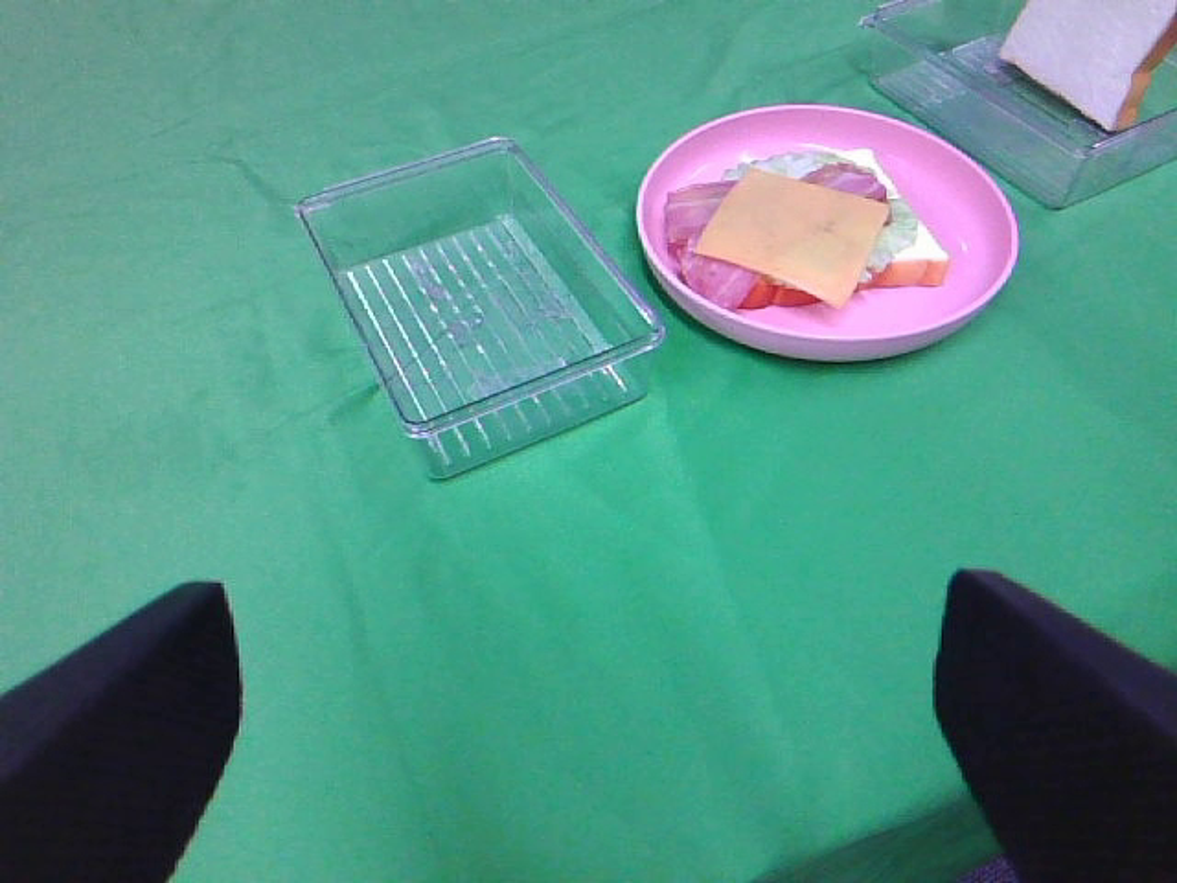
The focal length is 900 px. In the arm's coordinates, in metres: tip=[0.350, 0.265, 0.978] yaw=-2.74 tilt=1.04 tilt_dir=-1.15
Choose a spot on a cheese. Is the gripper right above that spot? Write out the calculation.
Cheese: pixel (795, 230)
Where the gripper would land: below the picture
Offset right in the picture: about 0.117 m
Offset up in the picture: about 0.340 m
Picture right, in the arm's axes = (cos(yaw), sin(yaw)) = (cos(-2.74), sin(-2.74)) = (-0.920, -0.391)
Picture up, in the arm's axes = (-sin(yaw), cos(yaw)) = (0.391, -0.920)
Move = offset right * picture right + offset up * picture up = 0.117 * (-0.920, -0.391) + 0.340 * (0.391, -0.920) = (0.025, -0.359) m
Target = tip + move = (0.350, 0.265) + (0.025, -0.359) = (0.375, -0.094) m
Length of the move = sqrt(0.025^2 + (-0.359)^2) = 0.360 m
Lined up (within 0.02 m)? 0.360 >= 0.02, so no
